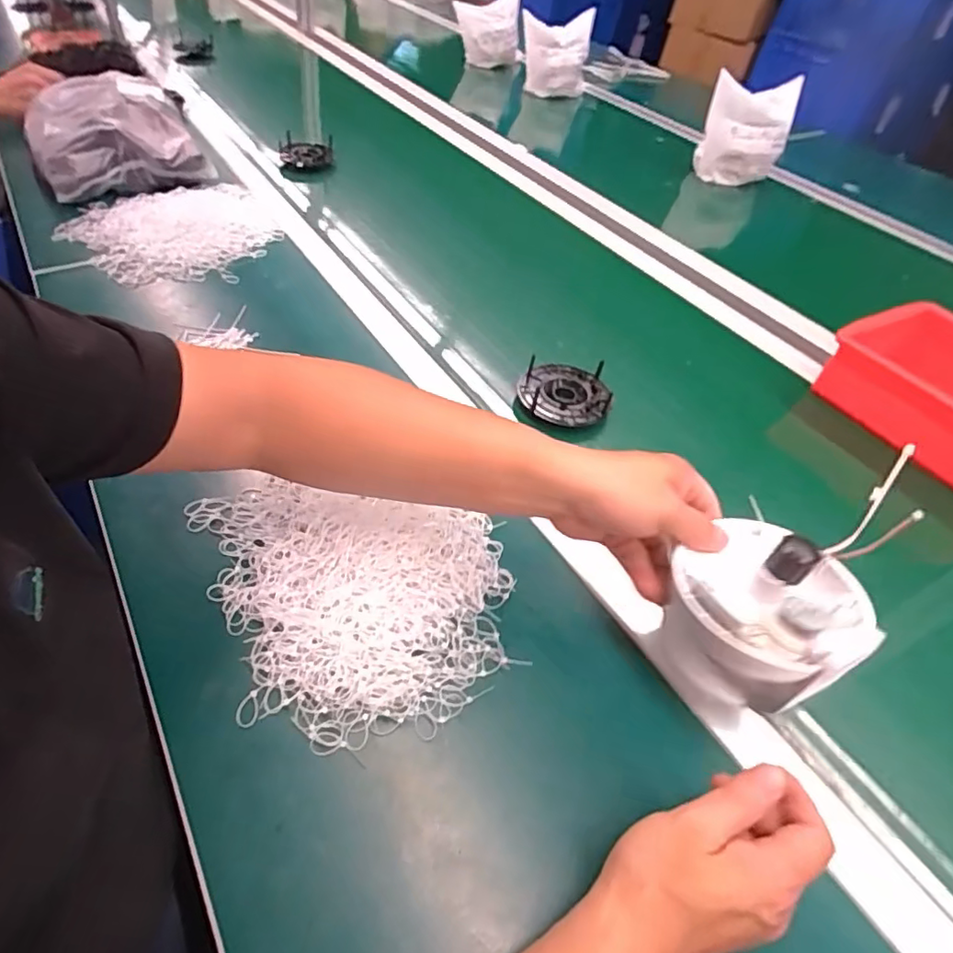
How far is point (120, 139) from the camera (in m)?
0.87
